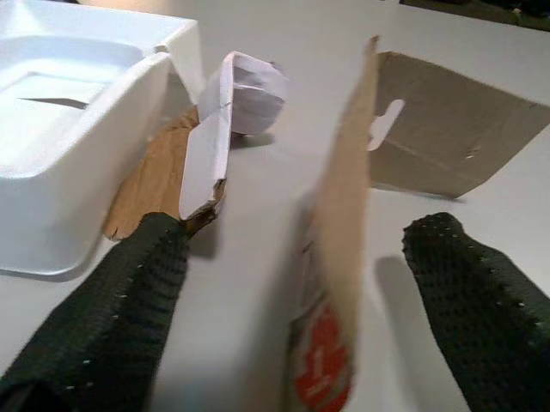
the surface at (467, 110) distance from viewpoint (m)	0.123
range to the surface at (181, 241) (m)	0.096
which nearer the surface at (58, 324) vs the surface at (109, 154)	surface at (58, 324)
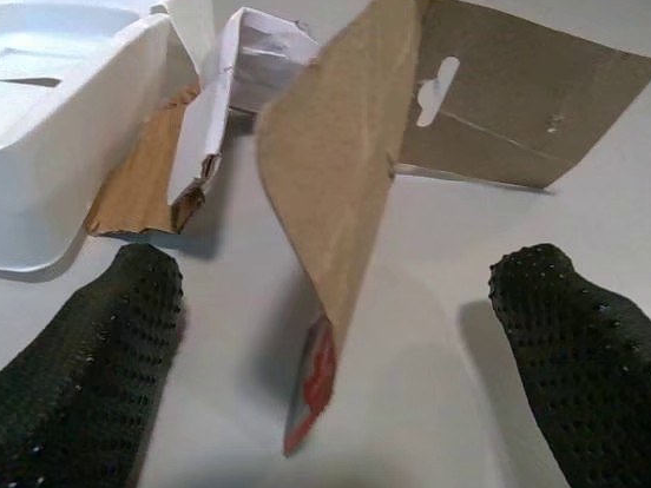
the surface at (295, 37) distance from viewpoint (m)	0.151
range to the surface at (373, 60) (m)	0.080
which nearer the surface at (468, 213) vs the surface at (310, 338)	surface at (310, 338)
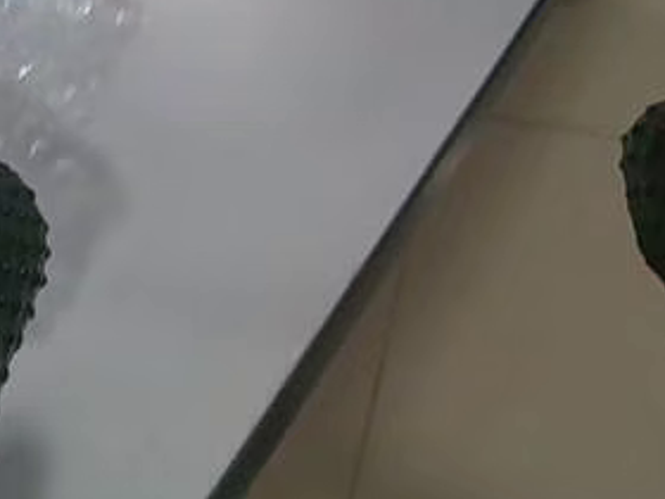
the surface at (160, 146) distance from viewpoint (m)	0.184
range to the surface at (148, 155) (m)	0.183
which nearer the surface at (155, 443) vs the surface at (374, 412)	surface at (155, 443)
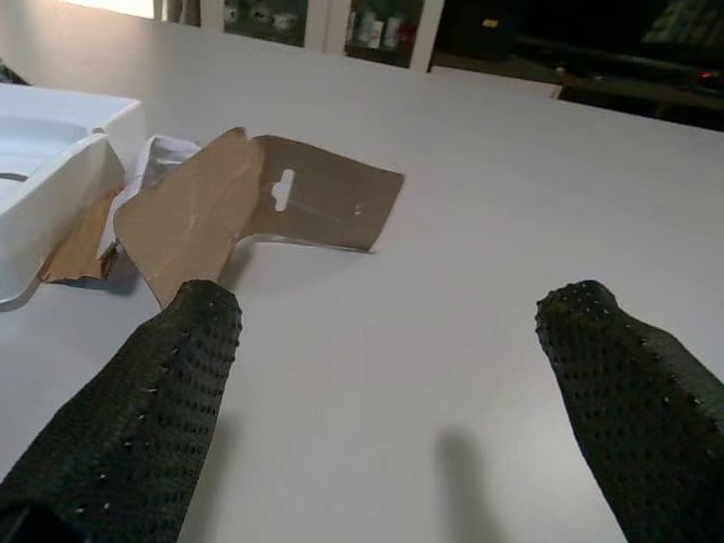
the surface at (477, 481) distance from viewpoint (m)	0.145
range to the surface at (194, 229) (m)	0.149
which nearer the surface at (441, 361) vs the surface at (516, 475)	surface at (516, 475)
